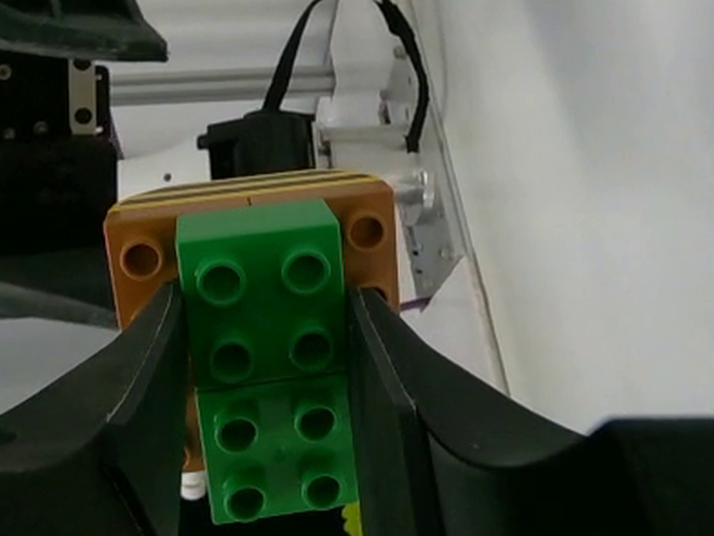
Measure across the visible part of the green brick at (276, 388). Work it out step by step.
True size ~ 6.4 cm
Opposite edges: (254, 206), (292, 514)
Size in pixels = sqrt((292 - 254)**2 + (514 - 206)**2) = 310 px
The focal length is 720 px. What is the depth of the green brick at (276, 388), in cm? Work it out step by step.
Depth = focal length * true size / size in pixels = 720 * 6.4 / 310 = 14.9 cm
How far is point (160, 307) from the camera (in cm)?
11.8
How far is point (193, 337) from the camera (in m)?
0.106
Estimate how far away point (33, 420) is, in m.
0.076
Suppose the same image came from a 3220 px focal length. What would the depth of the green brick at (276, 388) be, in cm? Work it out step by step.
Depth = focal length * true size / size in pixels = 3220 * 6.4 / 310 = 66.5 cm
